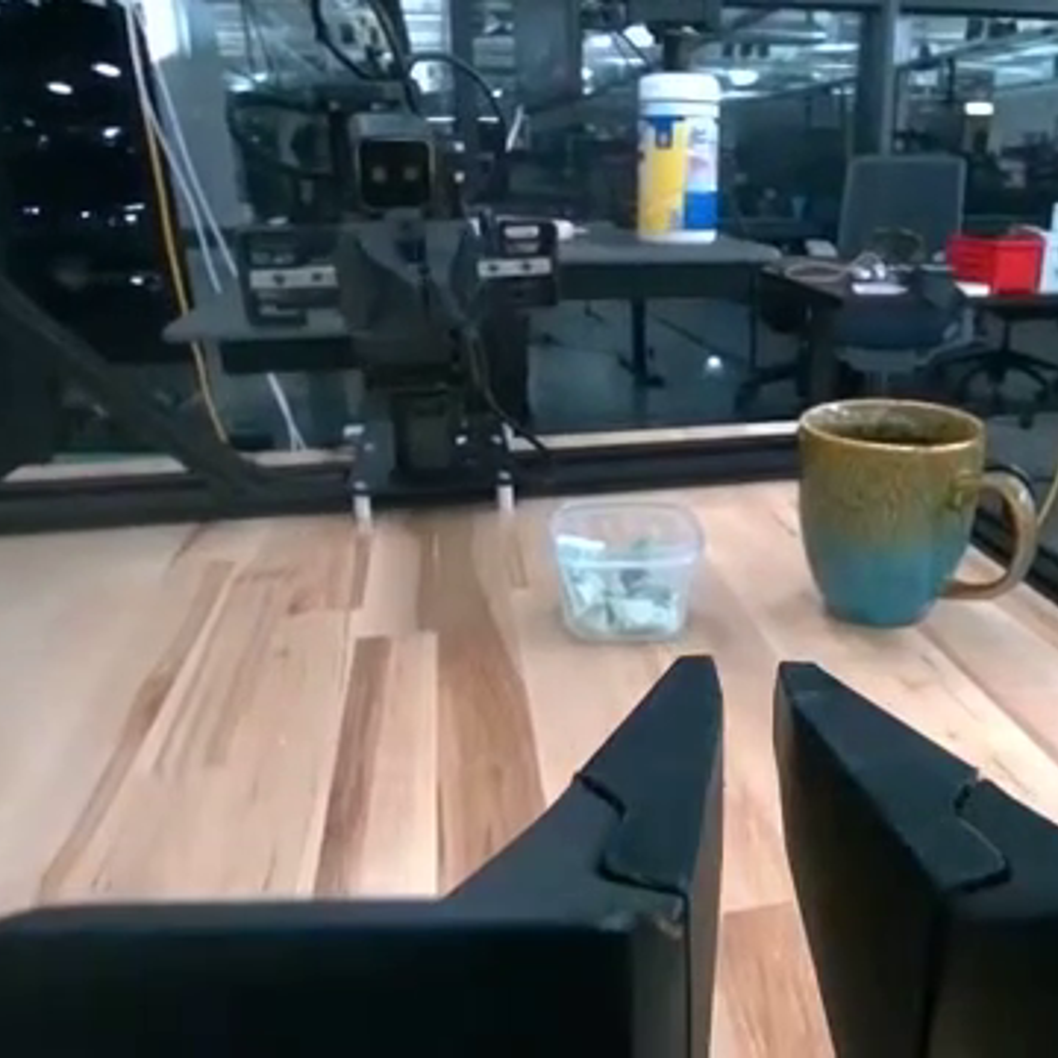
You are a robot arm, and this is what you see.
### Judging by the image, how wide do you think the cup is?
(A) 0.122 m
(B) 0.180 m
A

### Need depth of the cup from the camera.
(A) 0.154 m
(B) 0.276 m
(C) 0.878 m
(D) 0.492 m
D

